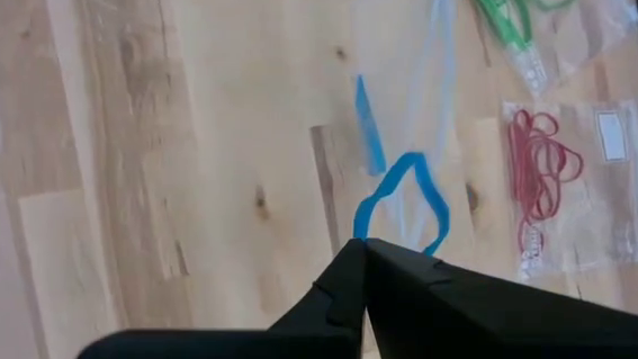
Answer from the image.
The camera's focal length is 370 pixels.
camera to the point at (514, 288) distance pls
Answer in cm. 6.1
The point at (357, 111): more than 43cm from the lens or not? no
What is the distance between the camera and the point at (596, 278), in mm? 344
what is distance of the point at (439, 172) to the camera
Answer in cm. 32.3
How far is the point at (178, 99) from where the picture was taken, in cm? 29.0
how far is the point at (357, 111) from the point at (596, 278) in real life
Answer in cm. 28.6
